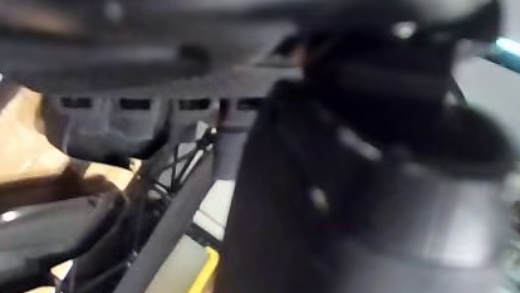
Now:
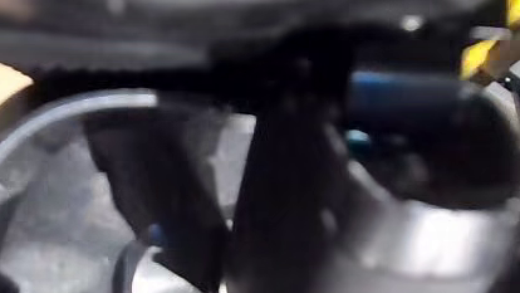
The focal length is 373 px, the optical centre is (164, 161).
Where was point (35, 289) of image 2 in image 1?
out of view
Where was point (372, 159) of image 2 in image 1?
on the gripper
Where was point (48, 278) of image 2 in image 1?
out of view
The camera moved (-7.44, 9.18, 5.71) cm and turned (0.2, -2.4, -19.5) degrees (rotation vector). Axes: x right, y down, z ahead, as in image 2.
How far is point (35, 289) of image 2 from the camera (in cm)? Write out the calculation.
Match in image 1: out of view, so can't triangulate
Estimated depth ≈ 12.5 cm
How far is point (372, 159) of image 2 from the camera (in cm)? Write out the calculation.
Match in image 1: it moves with the camera, so can't triangulate
Estimated depth ≈ 4.5 cm
